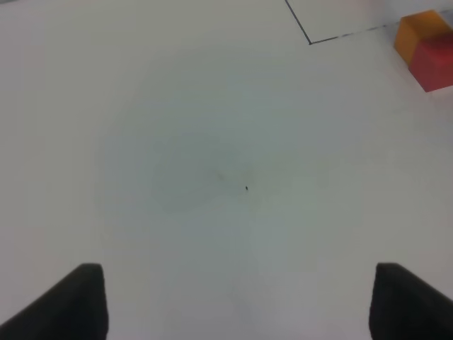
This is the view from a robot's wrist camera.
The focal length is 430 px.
What left-right shift would put the TCP in line with the red block (cm)? Leave out the unit. Count left as positive.
Answer:
-21.2
The red block — depth (cm)? Leave out the unit.
Answer:
45.8
